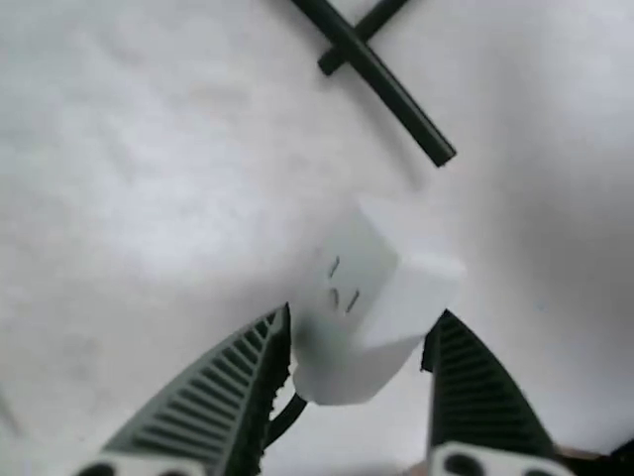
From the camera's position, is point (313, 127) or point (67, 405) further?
point (67, 405)

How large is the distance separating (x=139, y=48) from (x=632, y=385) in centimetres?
18.0

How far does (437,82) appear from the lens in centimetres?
10.5

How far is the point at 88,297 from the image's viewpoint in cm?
13.1

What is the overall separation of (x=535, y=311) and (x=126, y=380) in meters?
0.13

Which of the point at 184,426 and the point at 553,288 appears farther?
the point at 553,288

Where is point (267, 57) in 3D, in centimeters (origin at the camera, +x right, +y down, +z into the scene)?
(-1.1, -4.1, 10.2)

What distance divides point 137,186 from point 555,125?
106mm

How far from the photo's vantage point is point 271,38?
100 mm

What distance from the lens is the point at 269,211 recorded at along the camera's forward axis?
0.12m

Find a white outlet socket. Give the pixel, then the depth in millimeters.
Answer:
(370,292), 97 millimeters

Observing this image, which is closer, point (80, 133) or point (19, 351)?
point (80, 133)

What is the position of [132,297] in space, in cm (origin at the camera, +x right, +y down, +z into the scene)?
(-5.4, 1.8, 13.1)

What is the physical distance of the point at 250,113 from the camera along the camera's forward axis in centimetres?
10.7

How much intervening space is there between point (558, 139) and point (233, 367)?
95 millimetres

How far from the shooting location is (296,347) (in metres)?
0.12

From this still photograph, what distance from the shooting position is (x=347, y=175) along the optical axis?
0.377 ft

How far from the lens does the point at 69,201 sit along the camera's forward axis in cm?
11.7
